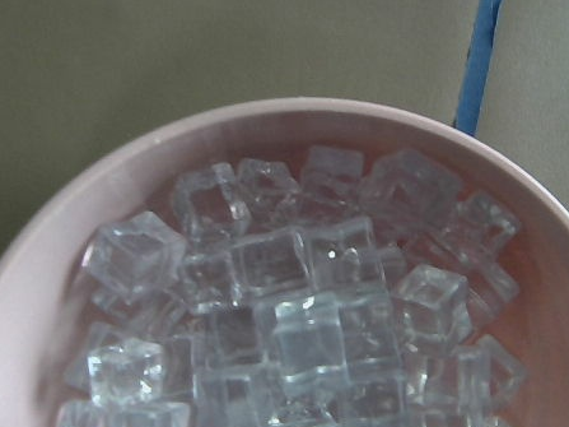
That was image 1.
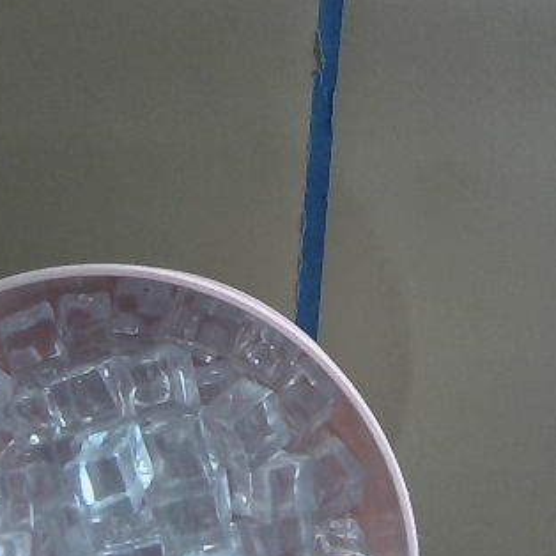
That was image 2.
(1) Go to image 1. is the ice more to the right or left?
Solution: left
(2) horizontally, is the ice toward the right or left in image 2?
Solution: left
